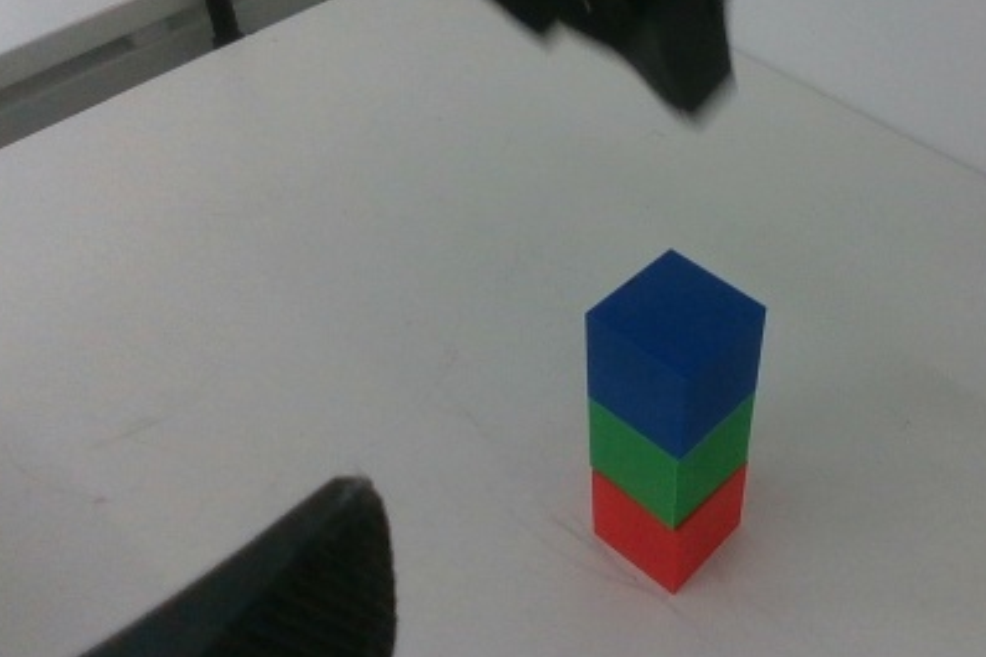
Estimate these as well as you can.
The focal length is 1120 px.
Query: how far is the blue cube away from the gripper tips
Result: approx. 306 mm
